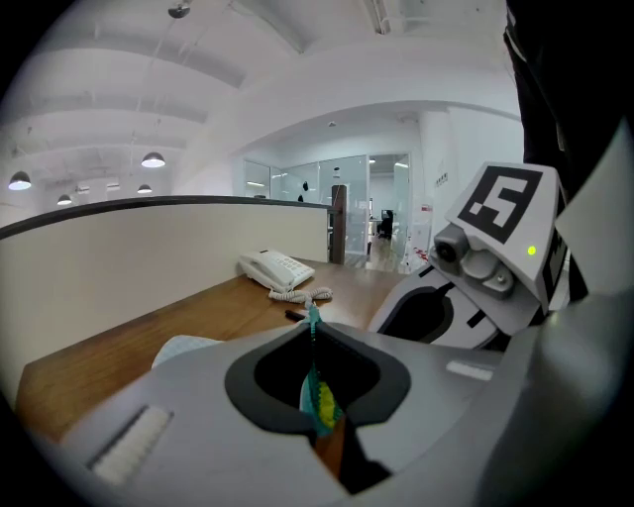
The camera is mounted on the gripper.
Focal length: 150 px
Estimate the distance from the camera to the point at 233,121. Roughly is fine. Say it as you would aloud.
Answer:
two hundred twenty-one centimetres
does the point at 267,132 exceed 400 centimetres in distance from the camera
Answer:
no
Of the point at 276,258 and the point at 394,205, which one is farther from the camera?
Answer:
the point at 394,205
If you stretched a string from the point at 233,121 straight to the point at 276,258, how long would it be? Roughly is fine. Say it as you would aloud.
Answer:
three hundred forty-seven centimetres
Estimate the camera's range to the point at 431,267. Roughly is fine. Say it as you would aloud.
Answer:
twelve centimetres
